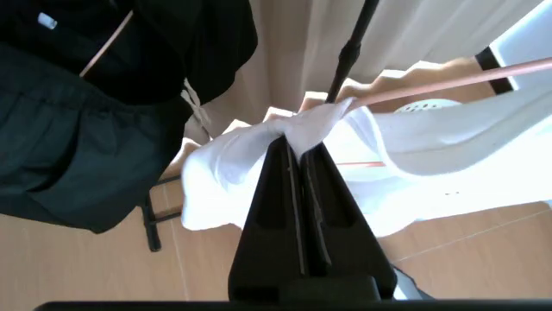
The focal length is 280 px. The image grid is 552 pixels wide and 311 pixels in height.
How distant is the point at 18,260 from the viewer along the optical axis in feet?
4.033

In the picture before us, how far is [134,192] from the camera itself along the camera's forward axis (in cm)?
49.1

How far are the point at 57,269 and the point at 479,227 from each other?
72.80 inches

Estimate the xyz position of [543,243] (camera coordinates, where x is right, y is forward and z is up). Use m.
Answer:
(1.137, 1.167, -0.375)

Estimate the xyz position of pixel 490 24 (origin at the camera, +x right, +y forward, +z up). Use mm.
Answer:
(837, 1072, 500)

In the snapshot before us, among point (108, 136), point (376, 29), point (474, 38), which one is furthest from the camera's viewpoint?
point (474, 38)

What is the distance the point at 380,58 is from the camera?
1.048 meters

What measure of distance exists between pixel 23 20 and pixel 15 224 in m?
1.419

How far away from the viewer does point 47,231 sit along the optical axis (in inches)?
49.38

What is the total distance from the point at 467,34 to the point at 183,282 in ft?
5.078

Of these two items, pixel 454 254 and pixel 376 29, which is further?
pixel 454 254

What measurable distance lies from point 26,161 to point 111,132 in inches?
3.50

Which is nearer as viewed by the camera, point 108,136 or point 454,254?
point 108,136

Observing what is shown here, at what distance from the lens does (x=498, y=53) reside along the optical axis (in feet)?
4.120

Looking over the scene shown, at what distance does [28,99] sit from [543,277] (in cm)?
168.1

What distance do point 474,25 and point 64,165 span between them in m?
1.327

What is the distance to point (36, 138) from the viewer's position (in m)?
0.295

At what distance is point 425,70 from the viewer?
52.51 inches

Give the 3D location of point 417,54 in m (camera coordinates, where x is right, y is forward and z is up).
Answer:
(0.583, 1.132, 0.404)

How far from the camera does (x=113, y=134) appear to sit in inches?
13.84

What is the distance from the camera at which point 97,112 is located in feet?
1.059

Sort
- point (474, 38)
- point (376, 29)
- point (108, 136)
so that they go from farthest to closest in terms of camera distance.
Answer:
point (474, 38) > point (376, 29) > point (108, 136)

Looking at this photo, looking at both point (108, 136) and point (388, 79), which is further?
point (388, 79)
